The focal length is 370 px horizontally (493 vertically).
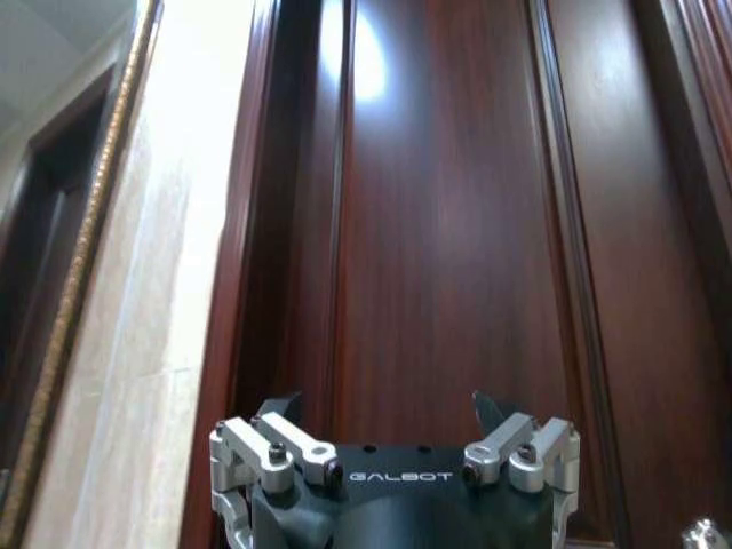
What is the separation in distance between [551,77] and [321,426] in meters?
0.58

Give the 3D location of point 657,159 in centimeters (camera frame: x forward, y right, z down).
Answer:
(48.9, 37.6, -12.0)

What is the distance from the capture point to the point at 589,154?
0.54m

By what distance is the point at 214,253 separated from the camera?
806 mm

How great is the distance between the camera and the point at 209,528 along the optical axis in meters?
0.57

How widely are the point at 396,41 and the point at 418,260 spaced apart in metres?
0.41

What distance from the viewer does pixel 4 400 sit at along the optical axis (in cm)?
140.5

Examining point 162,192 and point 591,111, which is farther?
point 162,192

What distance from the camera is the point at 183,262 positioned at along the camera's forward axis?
0.85 meters

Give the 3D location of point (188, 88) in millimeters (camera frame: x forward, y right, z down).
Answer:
(1057, -522, -411)

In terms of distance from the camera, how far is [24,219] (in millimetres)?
1599

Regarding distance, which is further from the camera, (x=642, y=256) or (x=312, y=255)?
(x=312, y=255)

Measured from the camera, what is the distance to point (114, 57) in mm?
1414

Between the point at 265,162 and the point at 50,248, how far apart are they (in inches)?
55.22

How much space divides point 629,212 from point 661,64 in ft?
0.47

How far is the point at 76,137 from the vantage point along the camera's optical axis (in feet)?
5.07

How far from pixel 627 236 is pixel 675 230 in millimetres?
49

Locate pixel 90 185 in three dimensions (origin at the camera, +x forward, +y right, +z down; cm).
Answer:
(88.8, -67.3, -17.1)

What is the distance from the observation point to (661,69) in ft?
1.57

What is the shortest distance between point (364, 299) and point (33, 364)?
134.8 centimetres

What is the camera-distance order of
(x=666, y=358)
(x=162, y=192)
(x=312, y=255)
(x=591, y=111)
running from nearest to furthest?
(x=666, y=358) → (x=591, y=111) → (x=312, y=255) → (x=162, y=192)

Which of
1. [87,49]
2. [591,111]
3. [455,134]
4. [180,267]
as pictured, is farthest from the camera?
[87,49]

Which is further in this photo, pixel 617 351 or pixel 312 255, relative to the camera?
pixel 312 255
